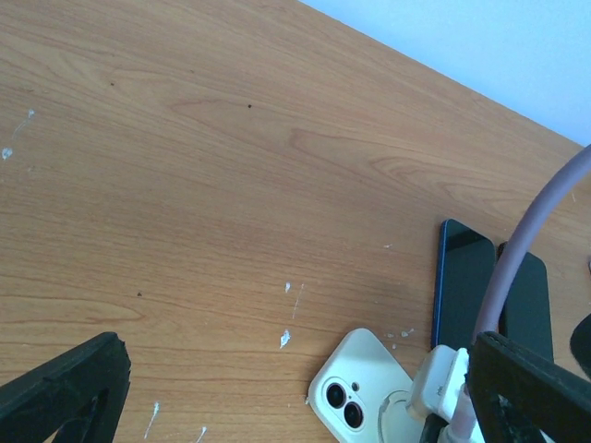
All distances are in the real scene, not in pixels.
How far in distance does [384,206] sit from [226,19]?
0.798 ft

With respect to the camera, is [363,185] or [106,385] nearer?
[106,385]

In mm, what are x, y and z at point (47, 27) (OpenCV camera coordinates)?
(-185, -148, 270)

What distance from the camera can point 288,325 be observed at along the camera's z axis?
0.267 m

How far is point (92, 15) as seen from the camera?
29.1 centimetres

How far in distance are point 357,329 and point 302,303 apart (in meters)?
0.048

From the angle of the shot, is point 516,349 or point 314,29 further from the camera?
point 314,29

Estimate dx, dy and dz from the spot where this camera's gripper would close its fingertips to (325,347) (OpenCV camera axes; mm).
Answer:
(24, 60, 179)

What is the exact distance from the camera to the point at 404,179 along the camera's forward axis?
0.386 meters

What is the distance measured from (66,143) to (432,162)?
363 mm

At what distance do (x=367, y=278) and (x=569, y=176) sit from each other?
0.179 metres

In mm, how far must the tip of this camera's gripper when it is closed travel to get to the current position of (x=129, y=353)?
162

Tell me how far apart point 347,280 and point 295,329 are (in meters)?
0.066

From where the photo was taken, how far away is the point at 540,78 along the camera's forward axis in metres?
0.514

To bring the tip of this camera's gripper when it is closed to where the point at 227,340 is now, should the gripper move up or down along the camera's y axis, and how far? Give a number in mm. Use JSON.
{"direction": "down", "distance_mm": 45}

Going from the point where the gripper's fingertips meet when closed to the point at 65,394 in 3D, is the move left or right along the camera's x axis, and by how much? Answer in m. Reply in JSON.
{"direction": "left", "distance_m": 0.046}

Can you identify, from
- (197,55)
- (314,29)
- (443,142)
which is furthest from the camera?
(443,142)

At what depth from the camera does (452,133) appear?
0.461m

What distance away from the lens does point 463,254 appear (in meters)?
0.370

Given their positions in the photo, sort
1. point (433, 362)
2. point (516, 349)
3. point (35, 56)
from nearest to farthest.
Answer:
1. point (516, 349)
2. point (433, 362)
3. point (35, 56)

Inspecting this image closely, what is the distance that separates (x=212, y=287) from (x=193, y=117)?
5.58 inches

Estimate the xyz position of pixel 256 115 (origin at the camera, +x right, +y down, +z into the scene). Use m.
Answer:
(-0.033, -0.097, 0.328)

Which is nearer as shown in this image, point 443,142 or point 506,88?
point 443,142

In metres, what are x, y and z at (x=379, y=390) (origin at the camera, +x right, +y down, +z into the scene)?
(0.063, 0.123, 0.262)

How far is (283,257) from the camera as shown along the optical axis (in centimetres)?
28.7

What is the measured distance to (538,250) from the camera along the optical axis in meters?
0.450

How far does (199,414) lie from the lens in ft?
0.722
